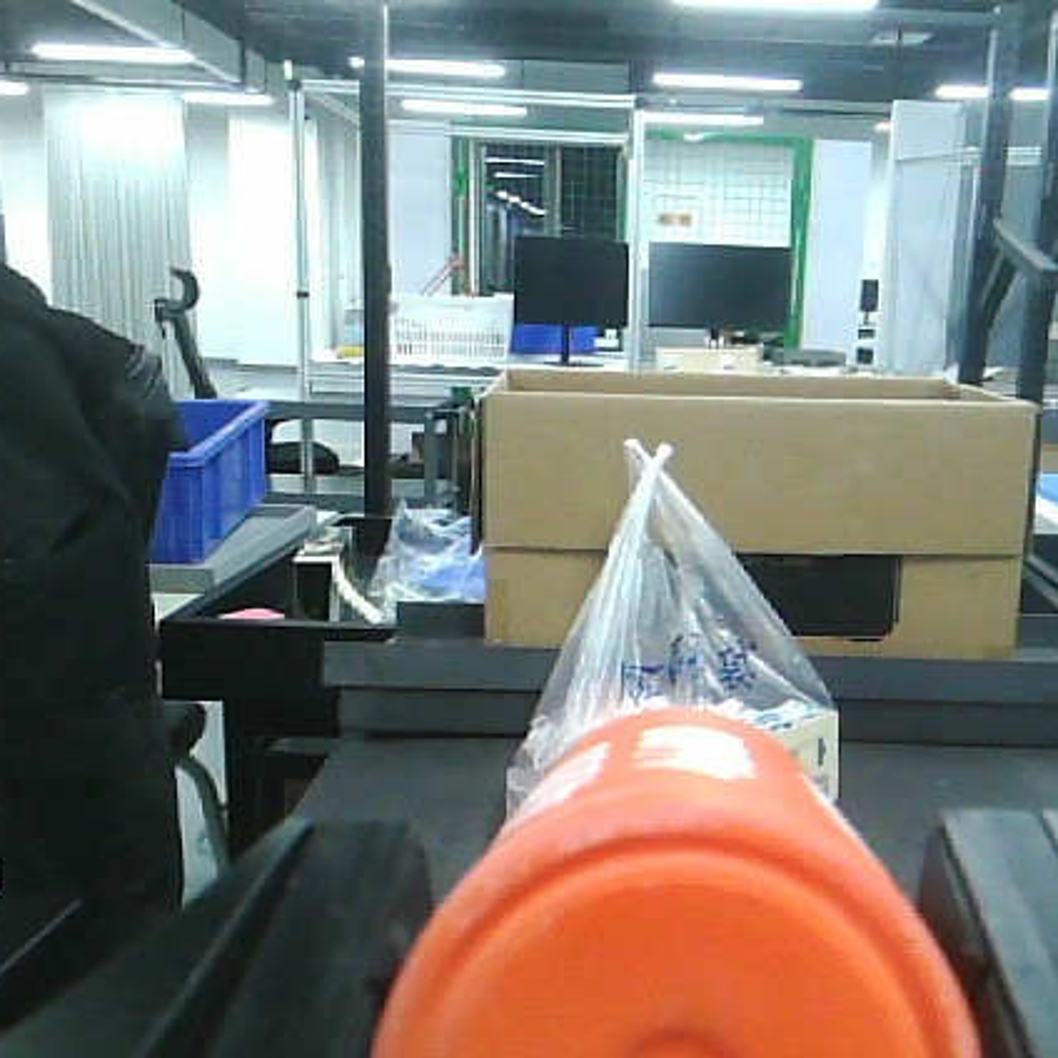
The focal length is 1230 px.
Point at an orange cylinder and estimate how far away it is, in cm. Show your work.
Location: (674, 996)
Opposite edges: (412, 954), (939, 954)
Apparent size = 939 − 412 = 527 px
Actual size ≈ 3.5 cm
Distance = focal length × actual size / apparent size = 1230 × 3.5 / 527 = 8.2 cm
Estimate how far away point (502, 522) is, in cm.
95.0
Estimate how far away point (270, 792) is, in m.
1.421
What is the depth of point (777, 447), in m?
0.956
